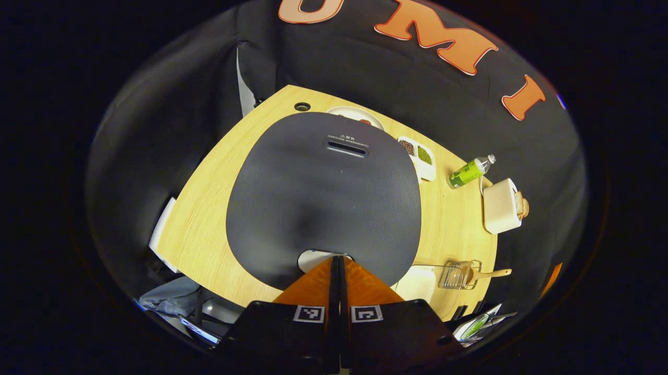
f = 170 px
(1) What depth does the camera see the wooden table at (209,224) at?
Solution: 28.2 cm
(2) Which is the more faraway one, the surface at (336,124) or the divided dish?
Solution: the divided dish
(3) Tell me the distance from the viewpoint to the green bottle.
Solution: 39.6 cm
